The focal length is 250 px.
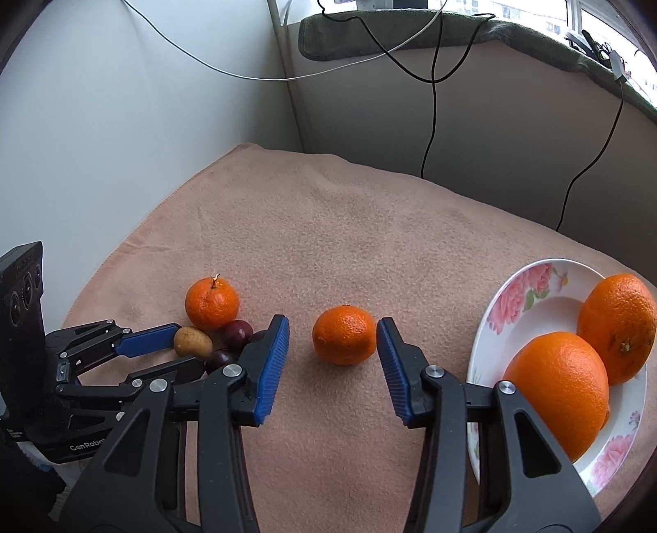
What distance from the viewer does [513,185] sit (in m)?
0.29

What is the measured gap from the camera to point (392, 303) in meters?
0.17

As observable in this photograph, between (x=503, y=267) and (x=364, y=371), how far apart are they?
134 millimetres

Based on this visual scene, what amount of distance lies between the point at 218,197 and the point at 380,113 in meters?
0.27

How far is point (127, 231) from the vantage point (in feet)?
0.83

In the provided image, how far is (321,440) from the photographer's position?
0.12 metres

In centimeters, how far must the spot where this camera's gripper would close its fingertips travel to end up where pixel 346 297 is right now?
4.7

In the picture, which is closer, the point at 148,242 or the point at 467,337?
the point at 467,337

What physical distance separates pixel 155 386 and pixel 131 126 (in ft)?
1.01

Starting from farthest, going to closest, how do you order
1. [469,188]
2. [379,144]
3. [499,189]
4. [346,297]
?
1. [379,144]
2. [469,188]
3. [499,189]
4. [346,297]

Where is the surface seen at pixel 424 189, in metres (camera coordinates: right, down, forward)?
(0.094, -0.069, 0.233)

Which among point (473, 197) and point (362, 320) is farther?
point (473, 197)

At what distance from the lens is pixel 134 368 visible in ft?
0.50

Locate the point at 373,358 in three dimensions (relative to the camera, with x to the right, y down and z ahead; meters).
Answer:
(0.026, 0.062, 0.146)

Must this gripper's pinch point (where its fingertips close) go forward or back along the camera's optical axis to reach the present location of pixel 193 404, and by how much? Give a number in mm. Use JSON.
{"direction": "back", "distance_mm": 68}

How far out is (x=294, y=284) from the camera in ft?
0.62

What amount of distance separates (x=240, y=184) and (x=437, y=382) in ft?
0.98

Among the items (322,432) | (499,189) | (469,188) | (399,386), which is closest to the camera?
(399,386)

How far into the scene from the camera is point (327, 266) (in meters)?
0.19

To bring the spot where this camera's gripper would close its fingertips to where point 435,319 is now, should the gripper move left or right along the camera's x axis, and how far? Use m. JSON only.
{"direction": "right", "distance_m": 0.068}

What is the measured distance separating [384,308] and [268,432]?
0.11 m

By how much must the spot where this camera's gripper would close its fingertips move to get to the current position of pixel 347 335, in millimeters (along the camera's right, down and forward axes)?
(8, 4, -2)

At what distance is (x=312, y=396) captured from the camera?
136 millimetres

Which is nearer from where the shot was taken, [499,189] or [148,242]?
[148,242]

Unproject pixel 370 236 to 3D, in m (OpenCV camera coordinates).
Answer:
(0.033, -0.018, 0.203)

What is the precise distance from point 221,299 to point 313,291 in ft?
0.22

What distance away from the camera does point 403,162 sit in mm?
378
